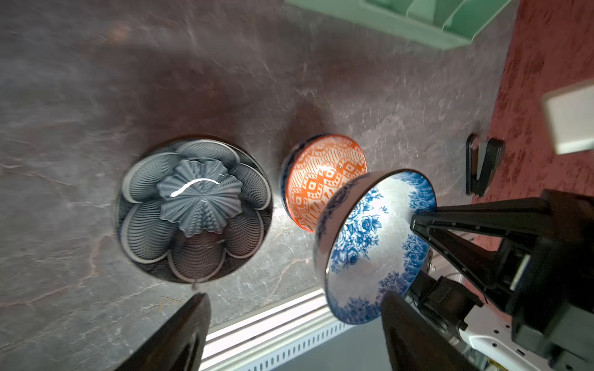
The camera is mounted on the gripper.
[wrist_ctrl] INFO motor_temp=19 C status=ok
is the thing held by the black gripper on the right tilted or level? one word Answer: Tilted
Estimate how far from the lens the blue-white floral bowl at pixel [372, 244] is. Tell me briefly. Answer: Its depth is about 0.202 m.
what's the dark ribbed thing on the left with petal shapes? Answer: a flower-shaped bowl
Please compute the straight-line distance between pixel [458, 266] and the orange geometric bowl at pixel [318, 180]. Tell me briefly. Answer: Around 0.182 m.
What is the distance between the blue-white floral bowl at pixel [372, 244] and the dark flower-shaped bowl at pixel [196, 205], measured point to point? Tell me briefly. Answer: 0.175 m
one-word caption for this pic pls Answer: Bowls
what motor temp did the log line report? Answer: The log reported a motor temp of 19 C.
